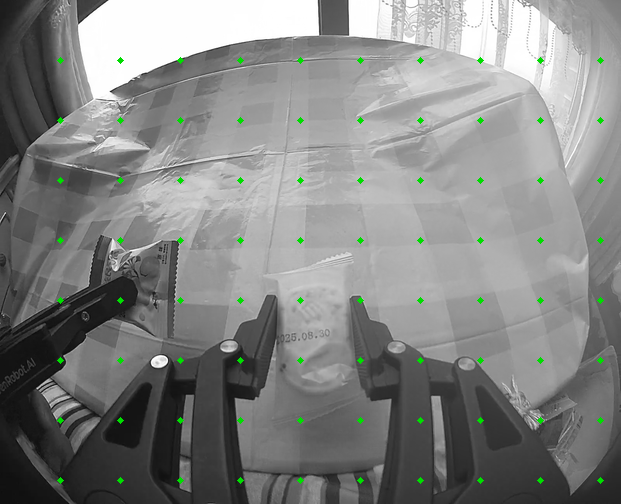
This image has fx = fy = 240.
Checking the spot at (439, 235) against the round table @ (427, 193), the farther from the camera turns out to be the round table @ (427, 193).
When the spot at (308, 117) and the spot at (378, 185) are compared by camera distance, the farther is the spot at (308, 117).
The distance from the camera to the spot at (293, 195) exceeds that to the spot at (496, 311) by 0.09 meters.
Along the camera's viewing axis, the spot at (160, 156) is 0.32 meters out.
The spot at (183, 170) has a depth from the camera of 0.29 meters.
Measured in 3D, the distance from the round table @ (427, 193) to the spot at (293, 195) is 0.15 meters.
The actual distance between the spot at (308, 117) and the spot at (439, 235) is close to 0.25 meters.
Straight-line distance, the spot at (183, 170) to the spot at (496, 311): 0.40 meters.
